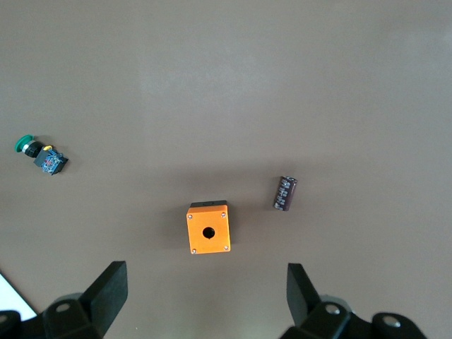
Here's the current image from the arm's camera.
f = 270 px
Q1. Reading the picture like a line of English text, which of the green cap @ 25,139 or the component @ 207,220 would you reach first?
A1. the green cap

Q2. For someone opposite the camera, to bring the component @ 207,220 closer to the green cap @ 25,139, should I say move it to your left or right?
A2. right

